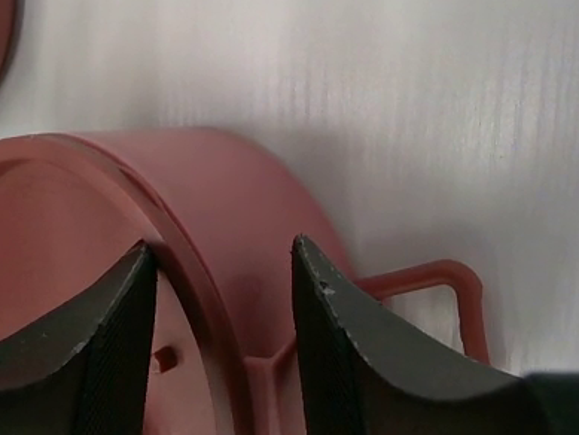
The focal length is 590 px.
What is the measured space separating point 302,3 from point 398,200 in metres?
0.069

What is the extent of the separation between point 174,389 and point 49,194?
0.073 meters

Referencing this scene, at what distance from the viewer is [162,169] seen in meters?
0.152

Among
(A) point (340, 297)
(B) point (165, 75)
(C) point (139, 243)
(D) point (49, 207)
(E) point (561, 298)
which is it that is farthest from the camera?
(B) point (165, 75)

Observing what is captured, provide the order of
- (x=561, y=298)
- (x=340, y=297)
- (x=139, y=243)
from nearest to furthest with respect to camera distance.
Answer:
1. (x=340, y=297)
2. (x=139, y=243)
3. (x=561, y=298)

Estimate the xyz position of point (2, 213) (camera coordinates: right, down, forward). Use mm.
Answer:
(-100, -1, 195)

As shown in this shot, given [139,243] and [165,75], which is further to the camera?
[165,75]

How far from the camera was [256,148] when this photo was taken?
0.637 ft

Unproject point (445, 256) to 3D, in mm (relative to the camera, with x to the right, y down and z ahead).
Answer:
(44, 11, 172)

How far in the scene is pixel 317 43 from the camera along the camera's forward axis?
18.3cm

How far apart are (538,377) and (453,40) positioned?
0.461ft

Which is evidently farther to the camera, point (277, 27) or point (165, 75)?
point (165, 75)

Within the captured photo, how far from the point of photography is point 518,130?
0.155 metres

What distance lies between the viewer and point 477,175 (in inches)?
6.42

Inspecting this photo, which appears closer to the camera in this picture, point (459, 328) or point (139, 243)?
point (139, 243)

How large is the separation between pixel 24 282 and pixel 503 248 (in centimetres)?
15.3

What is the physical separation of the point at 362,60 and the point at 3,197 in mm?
128

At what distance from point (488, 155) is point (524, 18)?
36mm

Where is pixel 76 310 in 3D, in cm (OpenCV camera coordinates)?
(-3.5, 1.5, 9.5)

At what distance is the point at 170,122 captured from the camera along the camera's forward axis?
0.223 meters

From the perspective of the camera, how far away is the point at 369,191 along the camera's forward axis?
7.14 inches

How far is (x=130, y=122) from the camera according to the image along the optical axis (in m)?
0.235

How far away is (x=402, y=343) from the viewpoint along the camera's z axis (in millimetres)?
87
